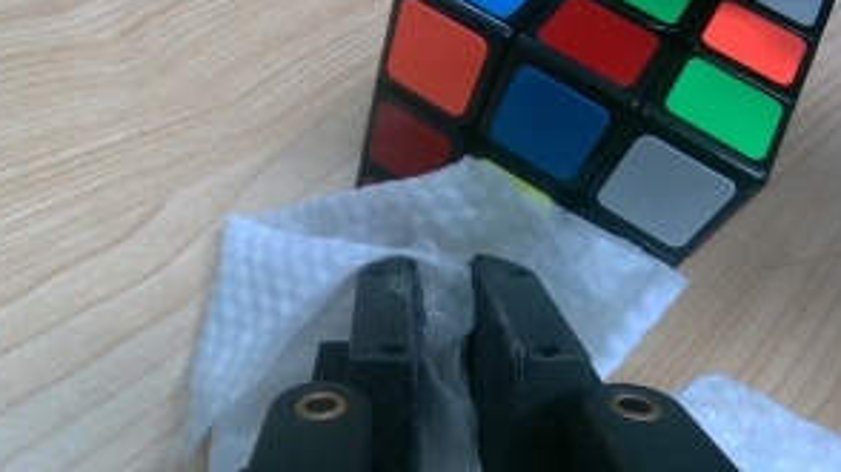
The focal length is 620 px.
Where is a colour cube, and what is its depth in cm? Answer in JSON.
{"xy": [596, 67], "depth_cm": 8.6}
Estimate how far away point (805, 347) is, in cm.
13.7
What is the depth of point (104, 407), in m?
0.104
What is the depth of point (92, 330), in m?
0.110
